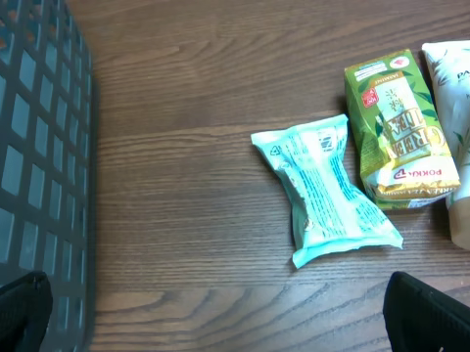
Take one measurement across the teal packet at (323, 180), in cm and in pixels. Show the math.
Real size ~ 11.4 cm
Edges: (304, 125), (347, 249)
Size in pixels = sqrt((347 - 304)**2 + (249 - 125)**2) = 131 px
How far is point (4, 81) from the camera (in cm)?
17.7
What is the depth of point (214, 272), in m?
0.275
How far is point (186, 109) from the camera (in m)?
0.351
